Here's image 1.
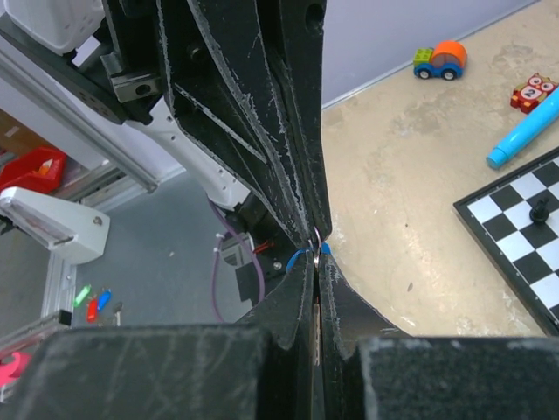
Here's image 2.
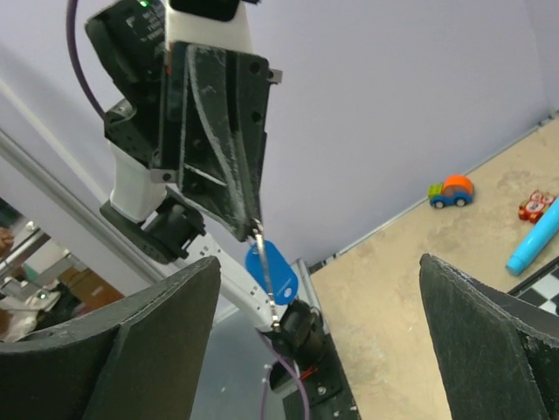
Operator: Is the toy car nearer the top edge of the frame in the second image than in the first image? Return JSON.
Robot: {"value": "no"}
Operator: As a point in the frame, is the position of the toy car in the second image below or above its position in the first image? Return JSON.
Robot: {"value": "below"}
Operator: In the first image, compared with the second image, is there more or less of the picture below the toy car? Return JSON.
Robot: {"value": "more"}
